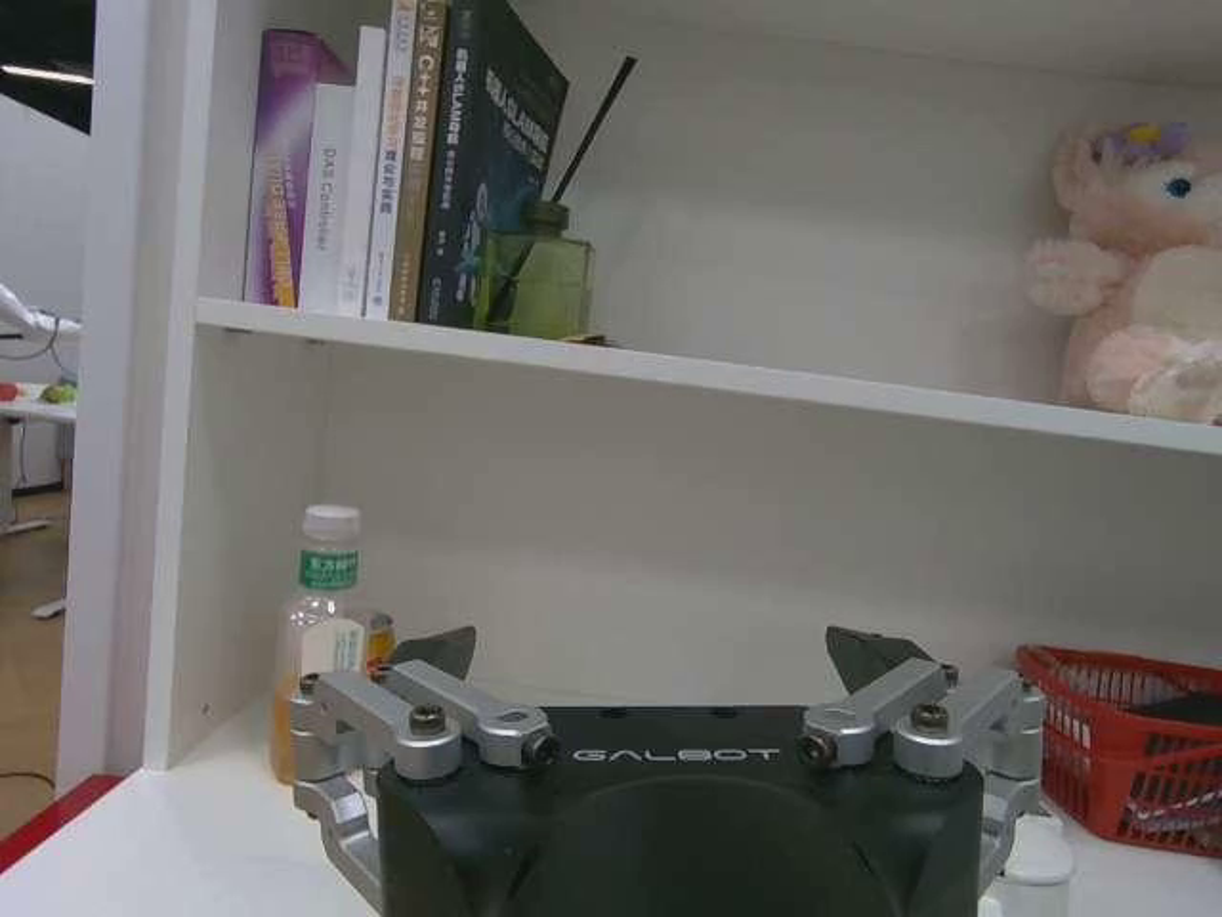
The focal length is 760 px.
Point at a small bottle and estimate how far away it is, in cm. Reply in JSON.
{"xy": [319, 640], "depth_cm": 54.3}
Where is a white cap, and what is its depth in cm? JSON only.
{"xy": [329, 524], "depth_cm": 54.6}
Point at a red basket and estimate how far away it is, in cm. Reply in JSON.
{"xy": [1138, 778], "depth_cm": 60.5}
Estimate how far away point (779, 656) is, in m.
0.777
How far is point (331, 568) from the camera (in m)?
0.550
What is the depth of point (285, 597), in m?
0.720
